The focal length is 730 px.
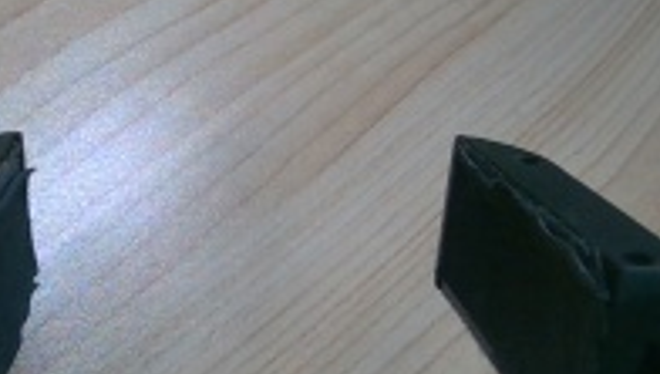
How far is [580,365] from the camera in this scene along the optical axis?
0.084 m

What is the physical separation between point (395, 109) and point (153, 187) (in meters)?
0.064

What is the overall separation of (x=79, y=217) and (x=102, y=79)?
0.103 feet

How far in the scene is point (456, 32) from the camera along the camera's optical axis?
198 millimetres

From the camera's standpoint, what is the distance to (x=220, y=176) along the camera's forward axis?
0.481ft

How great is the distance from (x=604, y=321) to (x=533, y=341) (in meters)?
0.013

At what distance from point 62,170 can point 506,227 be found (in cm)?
8.0

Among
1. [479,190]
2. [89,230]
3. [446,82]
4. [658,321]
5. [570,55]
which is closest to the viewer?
[658,321]

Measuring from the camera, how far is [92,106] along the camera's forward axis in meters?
0.140

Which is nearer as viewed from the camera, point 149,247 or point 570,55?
point 149,247

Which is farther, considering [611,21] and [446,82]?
[611,21]

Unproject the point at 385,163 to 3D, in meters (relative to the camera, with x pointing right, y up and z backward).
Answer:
(0.011, 0.005, -0.168)

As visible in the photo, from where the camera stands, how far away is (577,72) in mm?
212

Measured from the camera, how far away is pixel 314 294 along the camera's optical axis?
14.4 cm

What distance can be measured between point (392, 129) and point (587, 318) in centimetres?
9.6

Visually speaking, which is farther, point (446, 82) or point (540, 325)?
point (446, 82)

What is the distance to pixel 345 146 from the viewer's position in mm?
164

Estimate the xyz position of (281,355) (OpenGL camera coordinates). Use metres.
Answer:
(-0.009, -0.031, -0.136)

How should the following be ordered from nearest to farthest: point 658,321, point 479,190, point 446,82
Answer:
point 658,321
point 479,190
point 446,82

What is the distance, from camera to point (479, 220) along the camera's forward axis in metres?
0.102

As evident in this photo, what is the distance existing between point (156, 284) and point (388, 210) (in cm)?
5.5

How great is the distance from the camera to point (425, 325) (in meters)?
0.153

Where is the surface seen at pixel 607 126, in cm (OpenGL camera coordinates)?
(7.1, 1.6, -20.8)
